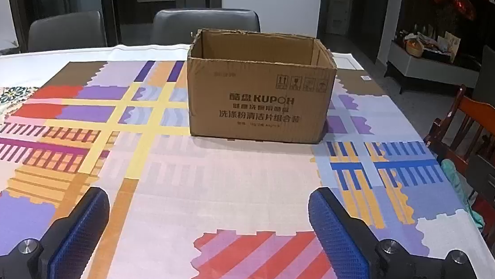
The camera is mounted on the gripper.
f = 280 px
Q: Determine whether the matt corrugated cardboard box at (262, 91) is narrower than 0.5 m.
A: Yes.
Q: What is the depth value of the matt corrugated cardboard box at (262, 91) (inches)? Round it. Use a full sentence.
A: Measured from the camera, the matt corrugated cardboard box at (262, 91) is 16 in away.
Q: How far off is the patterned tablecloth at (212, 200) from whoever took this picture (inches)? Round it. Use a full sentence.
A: Looking through the camera, the patterned tablecloth at (212, 200) is about 15 in away.
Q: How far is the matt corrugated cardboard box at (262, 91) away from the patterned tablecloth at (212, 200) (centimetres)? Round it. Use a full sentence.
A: The matt corrugated cardboard box at (262, 91) and the patterned tablecloth at (212, 200) are 18 cm apart.
